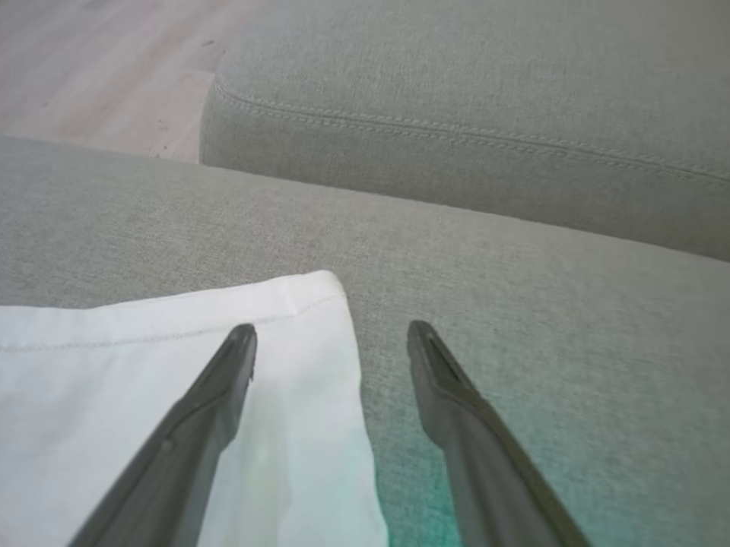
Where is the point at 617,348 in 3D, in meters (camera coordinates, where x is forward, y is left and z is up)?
(0.136, -0.087, -0.026)

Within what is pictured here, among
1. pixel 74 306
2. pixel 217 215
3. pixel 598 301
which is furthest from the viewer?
pixel 217 215

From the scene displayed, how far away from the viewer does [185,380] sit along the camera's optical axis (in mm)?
111

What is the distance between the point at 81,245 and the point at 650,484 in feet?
0.722

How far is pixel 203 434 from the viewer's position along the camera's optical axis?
0.222 ft

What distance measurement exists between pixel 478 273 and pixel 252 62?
0.886ft

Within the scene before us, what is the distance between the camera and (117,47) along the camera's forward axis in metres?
1.016

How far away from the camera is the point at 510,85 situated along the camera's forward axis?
0.281 m

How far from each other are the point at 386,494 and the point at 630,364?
0.309 feet

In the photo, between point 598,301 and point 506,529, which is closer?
point 506,529

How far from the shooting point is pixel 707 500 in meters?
0.103

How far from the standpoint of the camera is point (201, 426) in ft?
0.223

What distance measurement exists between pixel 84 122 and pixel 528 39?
93.3cm

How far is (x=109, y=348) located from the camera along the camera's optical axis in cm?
11.5

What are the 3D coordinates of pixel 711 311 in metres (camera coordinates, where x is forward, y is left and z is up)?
(0.155, -0.135, -0.015)

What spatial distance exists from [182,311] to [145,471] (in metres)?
0.080

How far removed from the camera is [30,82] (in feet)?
2.985

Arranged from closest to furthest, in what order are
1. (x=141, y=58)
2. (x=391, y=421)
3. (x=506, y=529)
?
(x=506, y=529) < (x=391, y=421) < (x=141, y=58)

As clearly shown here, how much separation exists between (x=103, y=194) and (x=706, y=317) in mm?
271

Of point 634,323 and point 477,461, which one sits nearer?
point 477,461

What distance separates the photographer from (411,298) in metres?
0.144

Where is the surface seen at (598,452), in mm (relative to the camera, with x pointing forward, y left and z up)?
(110, -67, -52)
